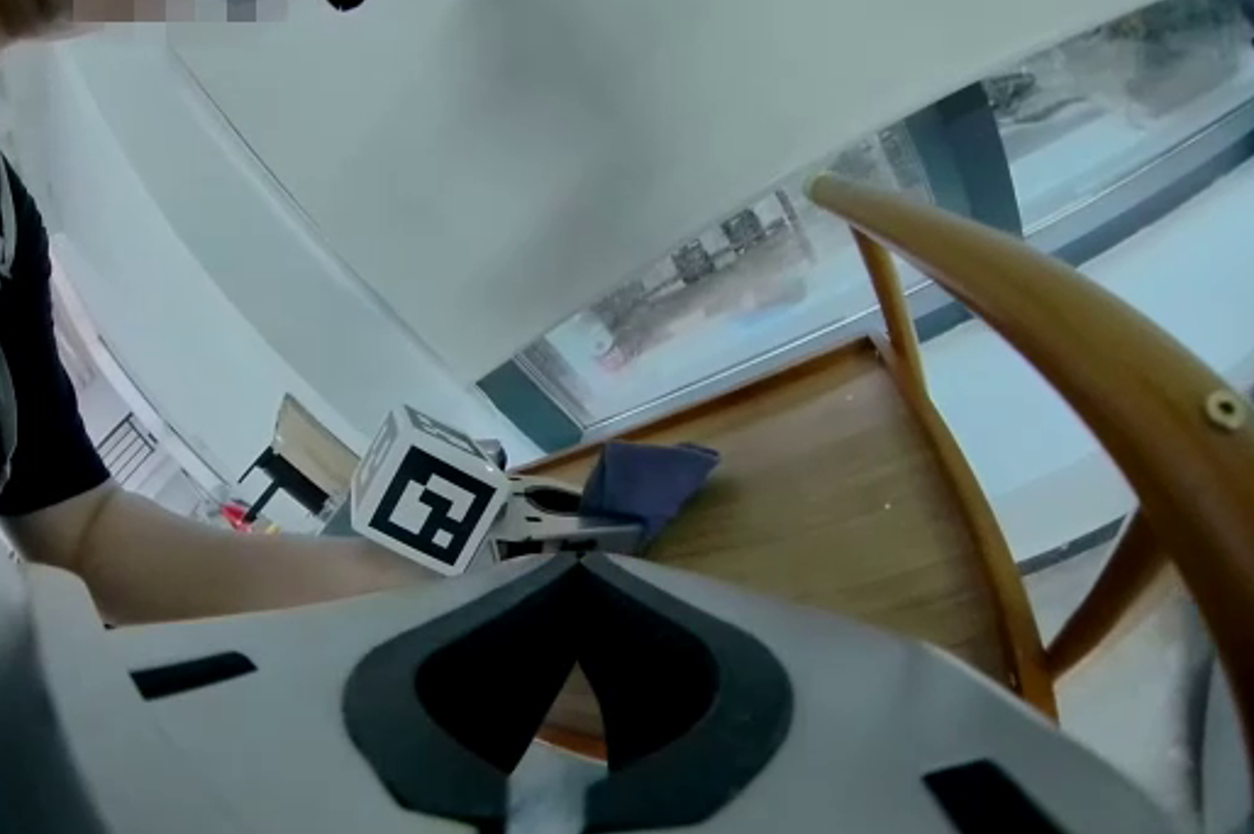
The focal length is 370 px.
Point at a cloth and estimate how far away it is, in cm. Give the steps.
Position in the image: (645, 484)
Endpoints: (603, 455), (685, 503)
Span in the image = sqrt((685 - 603)**2 + (503 - 455)**2) = 95 px
Real span ~ 7.3 cm
Distance from the camera = focal length * real span / span in the image = 370 * 7.3 / 95 = 28.4 cm
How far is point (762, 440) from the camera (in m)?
0.279
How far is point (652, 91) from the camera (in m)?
0.347
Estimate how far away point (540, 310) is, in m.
0.578
